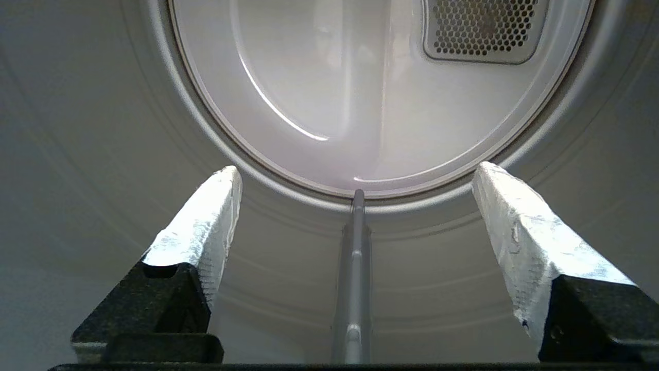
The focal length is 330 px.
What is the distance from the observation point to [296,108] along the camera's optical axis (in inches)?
19.71

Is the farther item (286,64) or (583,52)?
(286,64)

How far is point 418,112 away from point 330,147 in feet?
0.453

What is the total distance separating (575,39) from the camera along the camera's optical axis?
1.202 feet

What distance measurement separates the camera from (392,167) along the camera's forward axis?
510 millimetres

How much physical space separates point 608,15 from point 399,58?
22.6 cm

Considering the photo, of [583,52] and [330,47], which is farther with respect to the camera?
[330,47]

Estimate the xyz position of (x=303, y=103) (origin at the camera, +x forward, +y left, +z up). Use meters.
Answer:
(0.497, 0.039, 0.122)

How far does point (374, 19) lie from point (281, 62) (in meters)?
0.139

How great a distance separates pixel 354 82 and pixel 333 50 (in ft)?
0.173

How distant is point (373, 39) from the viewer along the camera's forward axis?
1.487ft

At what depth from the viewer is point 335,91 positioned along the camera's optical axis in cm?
48.4

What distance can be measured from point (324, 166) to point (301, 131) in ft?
0.210

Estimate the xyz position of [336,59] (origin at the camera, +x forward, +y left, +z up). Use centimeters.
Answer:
(46.9, -0.9, 17.7)

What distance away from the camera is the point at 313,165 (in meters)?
0.510

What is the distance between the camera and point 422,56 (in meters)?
0.451

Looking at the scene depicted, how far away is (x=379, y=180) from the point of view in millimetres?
514

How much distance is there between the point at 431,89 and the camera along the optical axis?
0.464 metres

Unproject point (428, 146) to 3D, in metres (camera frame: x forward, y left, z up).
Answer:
(0.489, -0.143, 0.058)

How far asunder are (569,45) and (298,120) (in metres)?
0.348
